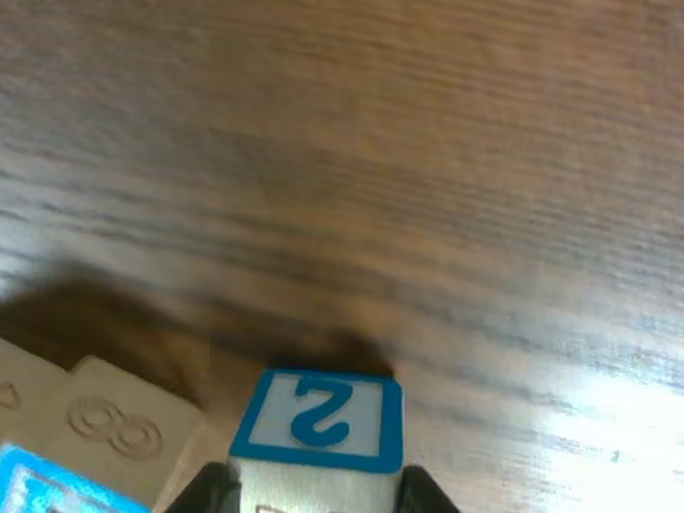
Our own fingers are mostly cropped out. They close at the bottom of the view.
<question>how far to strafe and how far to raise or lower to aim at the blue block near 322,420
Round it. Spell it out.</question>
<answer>Right zero centimetres / up one centimetre.</answer>
